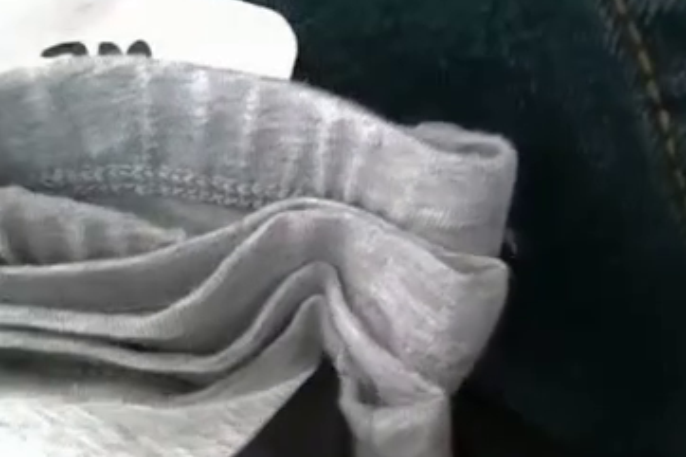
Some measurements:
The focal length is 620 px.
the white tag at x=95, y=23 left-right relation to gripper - Left
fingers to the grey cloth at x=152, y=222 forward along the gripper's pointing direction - 1.0cm
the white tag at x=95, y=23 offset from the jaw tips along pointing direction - 3.5cm
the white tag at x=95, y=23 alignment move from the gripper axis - Left: 5.6cm, up: 6.1cm
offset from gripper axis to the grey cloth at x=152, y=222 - Left: 4.1cm, up: 2.7cm
